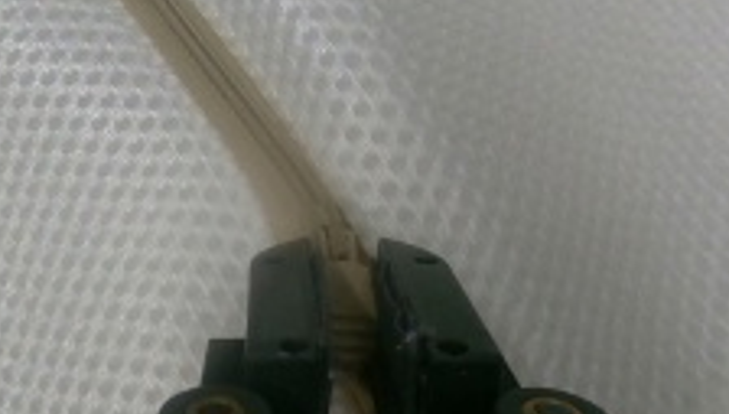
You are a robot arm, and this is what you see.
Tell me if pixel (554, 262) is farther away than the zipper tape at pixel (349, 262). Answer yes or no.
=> Yes.
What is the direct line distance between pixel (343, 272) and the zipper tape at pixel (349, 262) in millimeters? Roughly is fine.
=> 2
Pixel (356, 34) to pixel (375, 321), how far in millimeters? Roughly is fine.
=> 68
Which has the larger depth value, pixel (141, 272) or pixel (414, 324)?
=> pixel (141, 272)
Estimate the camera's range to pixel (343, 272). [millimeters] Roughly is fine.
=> 106
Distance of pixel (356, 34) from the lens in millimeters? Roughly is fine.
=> 144
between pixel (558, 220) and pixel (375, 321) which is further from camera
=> pixel (558, 220)
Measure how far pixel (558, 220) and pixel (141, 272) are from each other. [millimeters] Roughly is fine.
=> 83
